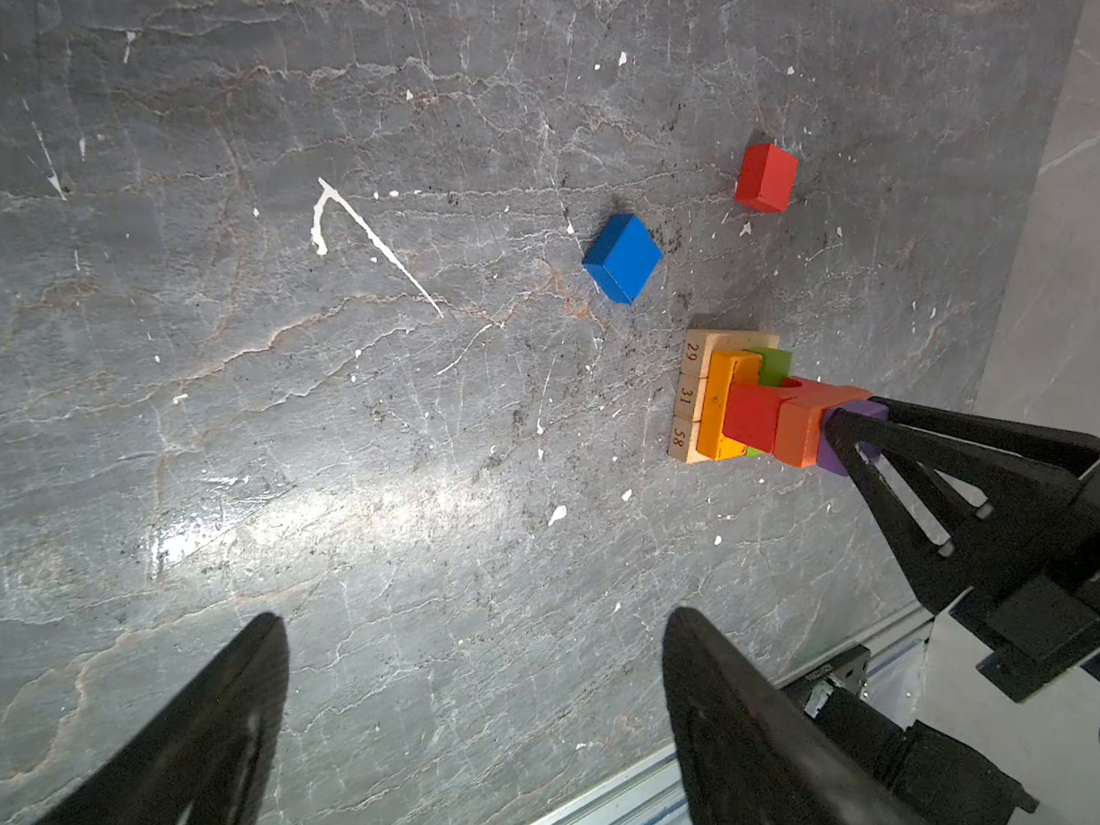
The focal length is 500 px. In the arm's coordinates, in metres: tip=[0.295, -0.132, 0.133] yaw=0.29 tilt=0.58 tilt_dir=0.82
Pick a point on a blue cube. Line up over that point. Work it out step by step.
Blue cube: at (624, 255)
Going straight down, the gripper lands at: (319, 442)
Offset right in the picture ≈ 0.145 m
Offset up in the picture ≈ 0.069 m
Picture right, in the arm's axes = (cos(yaw), sin(yaw)) = (cos(0.29), sin(0.29)) = (0.958, 0.286)
Picture up, in the arm's axes = (-sin(yaw), cos(yaw)) = (-0.286, 0.958)
Move = offset right × picture right + offset up × picture up = 0.145 × (0.958, 0.286) + 0.069 × (-0.286, 0.958) = (0.119, 0.108) m
Goal = tip + move = (0.295, -0.132) + (0.119, 0.108) = (0.414, -0.024) m
Length of the move = √(0.119² + 0.108²) = 0.161 m
Already lined up (within 0.02 m)? 0.161 ≥ 0.02, so no
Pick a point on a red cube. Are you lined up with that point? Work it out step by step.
Red cube: at (769, 168)
Going straight down, the gripper lands at: (319, 442)
Offset right in the picture ≈ 0.251 m
Offset up in the picture ≈ 0.114 m
Picture right, in the arm's axes = (cos(yaw), sin(yaw)) = (cos(0.29), sin(0.29)) = (0.958, 0.286)
Picture up, in the arm's axes = (-sin(yaw), cos(yaw)) = (-0.286, 0.958)
Move = offset right × picture right + offset up × picture up = 0.251 × (0.958, 0.286) + 0.114 × (-0.286, 0.958) = (0.208, 0.181) m
Goal = tip + move = (0.295, -0.132) + (0.208, 0.181) = (0.503, 0.049) m
Length of the move = √(0.208² + 0.181²) = 0.276 m
Lined up (within 0.02 m)? 0.276 ≥ 0.02, so no
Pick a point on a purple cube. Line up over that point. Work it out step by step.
Purple cube: at (868, 408)
Going straight down, the gripper lands at: (319, 442)
Offset right in the picture ≈ 0.248 m
Offset up in the picture ≈ -0.002 m
Picture right, in the arm's axes = (cos(yaw), sin(yaw)) = (cos(0.29), sin(0.29)) = (0.958, 0.286)
Picture up, in the arm's axes = (-sin(yaw), cos(yaw)) = (-0.286, 0.958)
Move = offset right × picture right + offset up × picture up = 0.248 × (0.958, 0.286) + (-0.002) × (-0.286, 0.958) = (0.238, 0.069) m
Goal = tip + move = (0.295, -0.132) + (0.238, 0.069) = (0.533, -0.063) m
Length of the move = √(0.238² + 0.069²) = 0.248 m
Already lined up (within 0.02 m)? 0.248 ≥ 0.02, so no
